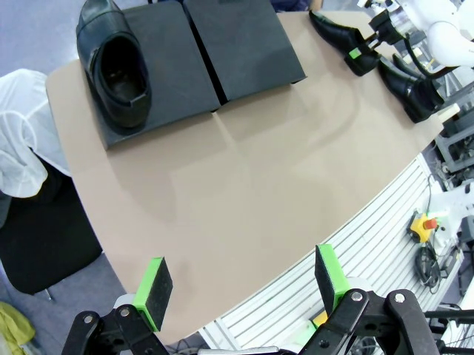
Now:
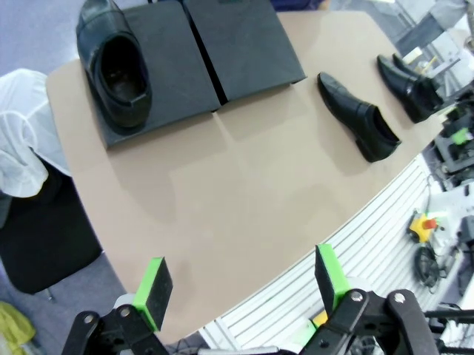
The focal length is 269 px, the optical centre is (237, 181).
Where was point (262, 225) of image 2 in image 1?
[262, 225]
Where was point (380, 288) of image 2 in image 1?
[380, 288]
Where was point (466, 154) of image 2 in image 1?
[466, 154]
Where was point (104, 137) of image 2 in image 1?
[104, 137]
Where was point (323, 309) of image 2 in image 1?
[323, 309]
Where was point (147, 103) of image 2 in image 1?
[147, 103]
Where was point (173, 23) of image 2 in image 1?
[173, 23]
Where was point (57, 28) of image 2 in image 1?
[57, 28]
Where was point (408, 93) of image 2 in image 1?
[408, 93]
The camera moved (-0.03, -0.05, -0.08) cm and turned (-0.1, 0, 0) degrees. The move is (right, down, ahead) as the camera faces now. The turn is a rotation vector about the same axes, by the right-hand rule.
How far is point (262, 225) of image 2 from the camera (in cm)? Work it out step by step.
In image 1: (262, 225)
Lens distortion: small
Without the rotation = (262, 225) rotated by (0.1, 0, 0) degrees = (262, 225)
Shift in x = 262 - 262 = 0 px, too small to triangulate
Estimated depth ≈ 51.1 cm
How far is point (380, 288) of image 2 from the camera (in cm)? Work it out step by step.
In image 1: (380, 288)
Lens distortion: too large to triangulate
Estimated depth ≈ 71.8 cm
